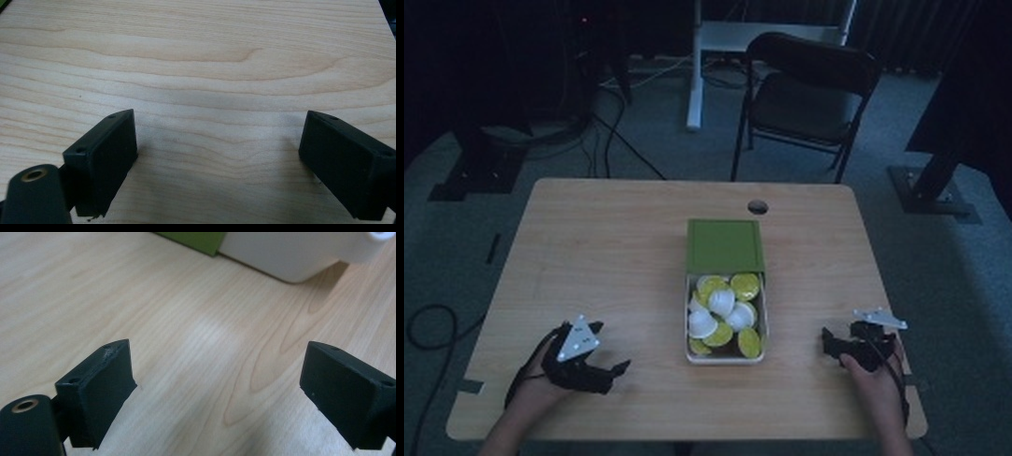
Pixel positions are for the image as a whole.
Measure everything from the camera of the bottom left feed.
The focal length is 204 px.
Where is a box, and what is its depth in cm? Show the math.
Pixel: (290, 253)
Edge pixels: (231, 257), (373, 257)
Size in pixels = 373 - 231 = 142 px
Real size ≈ 11.7 cm
Distance from the camera = focal length · real size / size in pixels = 204 · 11.7 / 142 = 16.8 cm
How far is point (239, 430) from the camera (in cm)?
12.3
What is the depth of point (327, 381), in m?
0.080
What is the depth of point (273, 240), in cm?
17.3
